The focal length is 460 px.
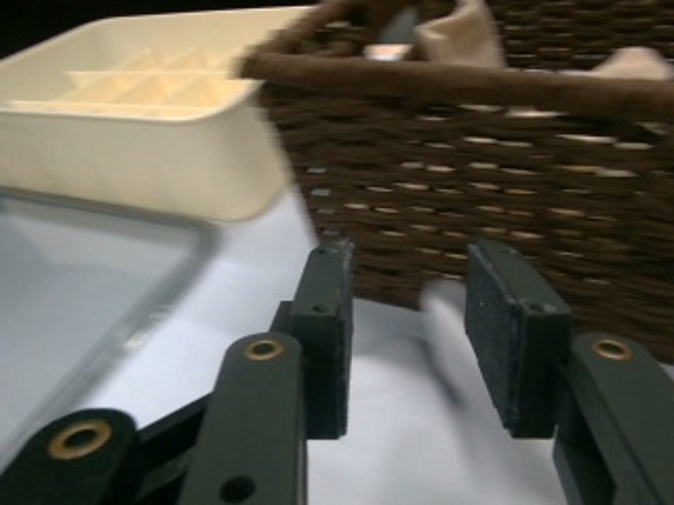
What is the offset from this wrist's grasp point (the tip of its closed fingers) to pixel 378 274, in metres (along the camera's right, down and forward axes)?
(0.001, 0.002, 0.100)

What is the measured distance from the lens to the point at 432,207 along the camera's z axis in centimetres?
17.0

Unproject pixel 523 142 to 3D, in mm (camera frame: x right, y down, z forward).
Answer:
(54, -32, 129)

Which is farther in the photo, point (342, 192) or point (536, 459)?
point (342, 192)

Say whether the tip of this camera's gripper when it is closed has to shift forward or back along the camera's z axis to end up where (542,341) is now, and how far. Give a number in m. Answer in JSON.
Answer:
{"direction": "back", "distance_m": 0.038}

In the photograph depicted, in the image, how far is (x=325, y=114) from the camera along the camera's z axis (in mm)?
158

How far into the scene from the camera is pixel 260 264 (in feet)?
0.87

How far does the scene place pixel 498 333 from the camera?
0.08 metres

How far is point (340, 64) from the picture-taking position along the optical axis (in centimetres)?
14.2

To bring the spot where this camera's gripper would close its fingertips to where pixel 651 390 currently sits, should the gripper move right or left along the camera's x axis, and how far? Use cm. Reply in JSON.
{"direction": "right", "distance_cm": 2.5}

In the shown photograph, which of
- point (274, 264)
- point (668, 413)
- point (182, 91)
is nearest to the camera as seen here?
point (668, 413)

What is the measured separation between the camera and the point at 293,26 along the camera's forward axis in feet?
0.59

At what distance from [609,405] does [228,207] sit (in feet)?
0.85

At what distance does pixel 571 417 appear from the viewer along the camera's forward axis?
2.71 inches

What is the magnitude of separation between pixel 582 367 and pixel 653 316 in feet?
0.40

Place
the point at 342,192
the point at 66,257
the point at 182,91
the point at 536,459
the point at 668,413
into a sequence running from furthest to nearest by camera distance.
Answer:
the point at 182,91, the point at 66,257, the point at 342,192, the point at 536,459, the point at 668,413

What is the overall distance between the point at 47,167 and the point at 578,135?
355mm

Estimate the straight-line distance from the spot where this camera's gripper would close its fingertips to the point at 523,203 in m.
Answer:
0.06

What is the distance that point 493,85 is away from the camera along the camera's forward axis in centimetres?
12.1

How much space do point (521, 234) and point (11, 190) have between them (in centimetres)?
40.7

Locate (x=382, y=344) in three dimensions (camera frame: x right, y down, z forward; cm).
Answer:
(2.1, 4.2, 20.7)

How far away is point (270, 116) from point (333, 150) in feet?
0.09

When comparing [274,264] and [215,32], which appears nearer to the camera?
[274,264]

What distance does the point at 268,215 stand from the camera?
11.81 inches

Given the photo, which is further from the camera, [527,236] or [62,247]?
[62,247]

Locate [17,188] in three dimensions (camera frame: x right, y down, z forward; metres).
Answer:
(-0.259, -0.052, 0.392)

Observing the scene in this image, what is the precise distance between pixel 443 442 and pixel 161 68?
17.13 inches
